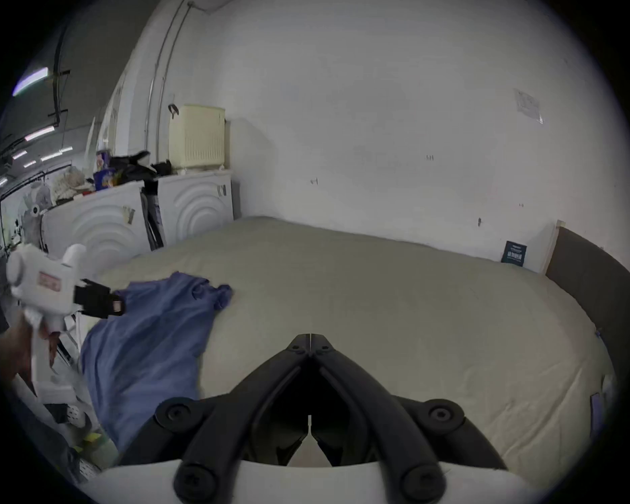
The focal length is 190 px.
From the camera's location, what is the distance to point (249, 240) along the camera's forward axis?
0.839 meters

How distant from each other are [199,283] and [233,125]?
1337mm

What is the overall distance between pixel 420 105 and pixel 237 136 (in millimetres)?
1259

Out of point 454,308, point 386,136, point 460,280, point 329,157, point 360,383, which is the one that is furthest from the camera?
point 329,157

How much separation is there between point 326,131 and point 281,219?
64.2cm

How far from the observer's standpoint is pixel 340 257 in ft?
2.365

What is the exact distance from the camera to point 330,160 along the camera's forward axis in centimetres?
101.7

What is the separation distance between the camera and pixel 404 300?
18.45 inches

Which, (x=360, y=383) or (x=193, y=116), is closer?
(x=360, y=383)

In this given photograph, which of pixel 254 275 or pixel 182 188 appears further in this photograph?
pixel 182 188

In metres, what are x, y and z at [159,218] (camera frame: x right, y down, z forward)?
(-0.830, -0.178, 0.792)

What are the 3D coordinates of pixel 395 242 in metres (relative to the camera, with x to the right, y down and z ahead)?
(0.411, -0.047, 0.920)

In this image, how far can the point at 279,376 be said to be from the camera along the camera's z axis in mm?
67

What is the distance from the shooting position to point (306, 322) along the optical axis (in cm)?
39.0

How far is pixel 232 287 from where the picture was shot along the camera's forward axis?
492 millimetres

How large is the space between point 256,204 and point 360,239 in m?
0.821

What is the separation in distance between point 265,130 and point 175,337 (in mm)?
1293

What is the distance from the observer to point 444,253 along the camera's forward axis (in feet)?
2.686

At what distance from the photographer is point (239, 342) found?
12.67 inches

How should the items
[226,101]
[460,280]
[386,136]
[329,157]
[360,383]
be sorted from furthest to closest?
[226,101], [329,157], [386,136], [460,280], [360,383]

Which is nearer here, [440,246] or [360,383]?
[360,383]

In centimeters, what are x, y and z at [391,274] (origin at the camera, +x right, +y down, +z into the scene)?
(25.6, 7.5, 60.4)

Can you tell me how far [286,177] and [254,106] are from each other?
627mm
